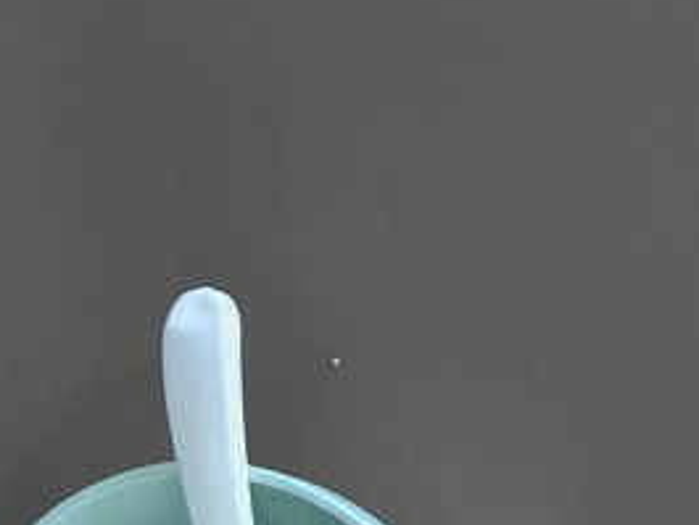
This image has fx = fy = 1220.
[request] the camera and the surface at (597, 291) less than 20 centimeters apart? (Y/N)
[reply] N
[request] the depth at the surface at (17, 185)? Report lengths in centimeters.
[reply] 36.4 centimeters
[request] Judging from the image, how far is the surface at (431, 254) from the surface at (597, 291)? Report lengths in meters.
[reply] 0.045 meters
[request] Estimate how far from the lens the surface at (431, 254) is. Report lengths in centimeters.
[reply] 32.6 centimeters
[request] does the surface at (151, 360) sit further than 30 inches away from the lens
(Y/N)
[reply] N
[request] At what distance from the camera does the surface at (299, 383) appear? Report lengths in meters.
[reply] 0.335 meters
